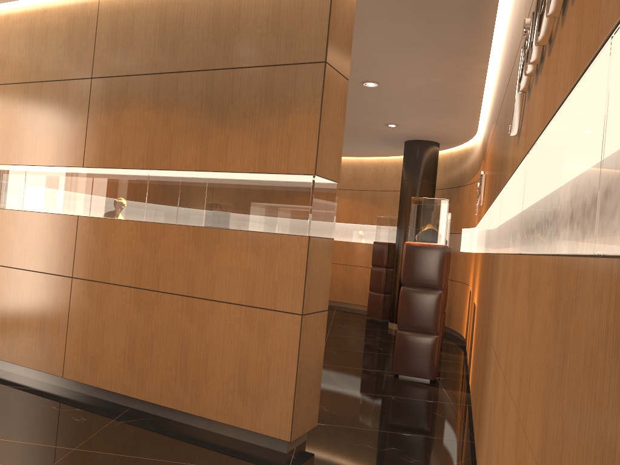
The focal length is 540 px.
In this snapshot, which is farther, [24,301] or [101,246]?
[24,301]

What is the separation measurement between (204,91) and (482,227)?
3.46 metres

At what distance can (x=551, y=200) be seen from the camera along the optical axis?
1.48m

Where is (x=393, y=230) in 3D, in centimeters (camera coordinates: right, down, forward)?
(159, -4, 1024)

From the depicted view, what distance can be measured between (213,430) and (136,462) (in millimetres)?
701

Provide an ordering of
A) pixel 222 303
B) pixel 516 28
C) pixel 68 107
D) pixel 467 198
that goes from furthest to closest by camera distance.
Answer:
pixel 467 198, pixel 68 107, pixel 222 303, pixel 516 28

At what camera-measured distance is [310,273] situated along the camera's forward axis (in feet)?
11.7

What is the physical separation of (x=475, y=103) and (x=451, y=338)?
404 cm

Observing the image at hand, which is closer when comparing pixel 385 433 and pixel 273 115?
pixel 273 115

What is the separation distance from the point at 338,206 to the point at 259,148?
27.4 ft

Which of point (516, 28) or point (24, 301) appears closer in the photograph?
point (516, 28)

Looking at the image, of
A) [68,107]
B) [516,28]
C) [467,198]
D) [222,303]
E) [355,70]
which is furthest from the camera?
[467,198]

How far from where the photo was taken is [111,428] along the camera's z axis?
12.2 ft

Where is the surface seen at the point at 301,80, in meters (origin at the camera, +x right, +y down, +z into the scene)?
(-0.05, -1.02, 3.59)

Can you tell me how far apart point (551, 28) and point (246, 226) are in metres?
2.47

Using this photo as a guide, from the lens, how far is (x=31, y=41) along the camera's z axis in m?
4.83

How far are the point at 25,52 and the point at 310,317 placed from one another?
361 cm

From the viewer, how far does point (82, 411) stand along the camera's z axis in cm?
399

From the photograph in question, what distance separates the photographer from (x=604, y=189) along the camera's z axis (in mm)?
930

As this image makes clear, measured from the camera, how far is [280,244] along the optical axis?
360 centimetres

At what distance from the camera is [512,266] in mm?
2301

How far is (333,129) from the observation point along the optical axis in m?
3.70

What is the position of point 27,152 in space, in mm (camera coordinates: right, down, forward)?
(-2511, -713, 4774)
